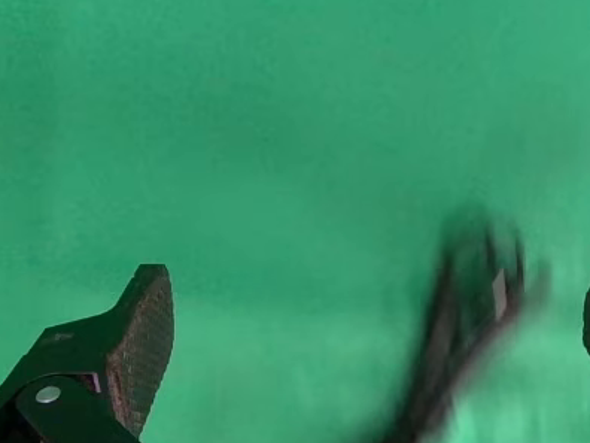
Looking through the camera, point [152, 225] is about 23.0 cm away.
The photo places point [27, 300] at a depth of 23.1 cm.
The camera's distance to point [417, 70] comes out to 22.7 cm.
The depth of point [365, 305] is 23.8 cm.
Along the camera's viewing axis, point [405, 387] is 24.2 cm out.
